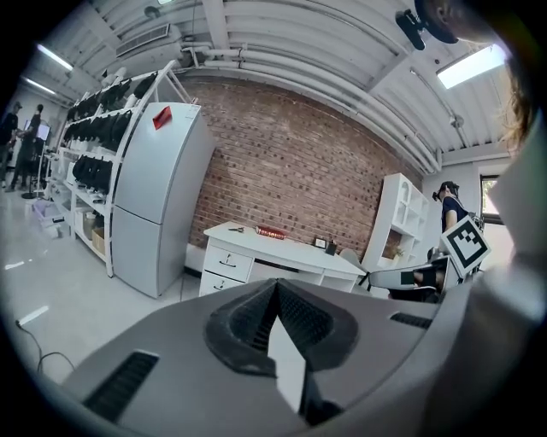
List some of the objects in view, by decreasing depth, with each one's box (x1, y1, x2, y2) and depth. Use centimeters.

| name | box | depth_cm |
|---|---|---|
| gray chair | [339, 248, 370, 294] | 140.2 |
| white desk | [200, 222, 363, 296] | 78.1 |

